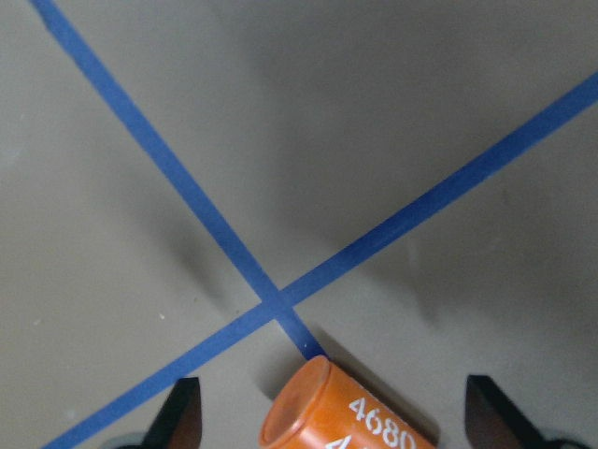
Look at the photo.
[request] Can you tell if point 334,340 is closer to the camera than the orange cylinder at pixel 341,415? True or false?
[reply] false
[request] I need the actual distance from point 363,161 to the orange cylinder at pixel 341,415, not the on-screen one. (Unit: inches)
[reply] Close to 4.1in.
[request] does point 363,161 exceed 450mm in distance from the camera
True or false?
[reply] false
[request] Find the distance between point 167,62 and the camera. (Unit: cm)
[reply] Around 18.6cm.
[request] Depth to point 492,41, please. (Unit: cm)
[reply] The depth is 17.2cm.
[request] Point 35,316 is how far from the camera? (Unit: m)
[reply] Around 0.216m.
